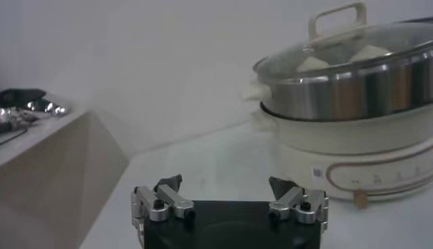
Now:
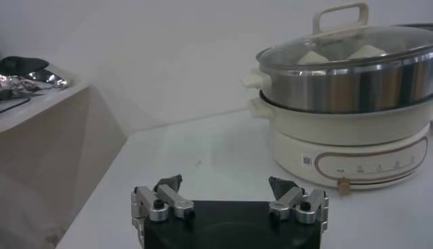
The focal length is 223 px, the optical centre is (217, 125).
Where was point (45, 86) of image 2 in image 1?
[43, 116]
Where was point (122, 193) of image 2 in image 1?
[125, 221]
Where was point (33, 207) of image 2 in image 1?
[37, 240]
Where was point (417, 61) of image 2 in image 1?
[426, 57]
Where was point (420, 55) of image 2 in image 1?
[429, 51]
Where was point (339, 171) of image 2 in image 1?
[354, 182]
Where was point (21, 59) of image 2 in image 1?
[20, 91]
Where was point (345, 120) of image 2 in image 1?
[354, 126]
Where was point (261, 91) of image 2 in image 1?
[262, 103]
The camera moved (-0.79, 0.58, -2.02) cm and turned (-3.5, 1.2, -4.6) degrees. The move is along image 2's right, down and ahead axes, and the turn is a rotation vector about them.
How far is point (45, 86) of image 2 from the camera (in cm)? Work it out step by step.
In image 1: (43, 116)
Lens distortion: small
Corrected for the turn = (43, 116) rotated by (3.5, -1.2, 4.6) degrees = (36, 88)
Shift in x = 36 - 45 = -9 px, too small to triangulate
Depth ≈ 64.0 cm
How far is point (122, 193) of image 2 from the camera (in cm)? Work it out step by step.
In image 1: (125, 221)
Lens distortion: small
Corrected for the turn = (125, 221) rotated by (3.5, -1.2, 4.6) degrees = (115, 198)
Shift in x = 115 - 122 = -7 px, too small to triangulate
Depth ≈ 48.9 cm
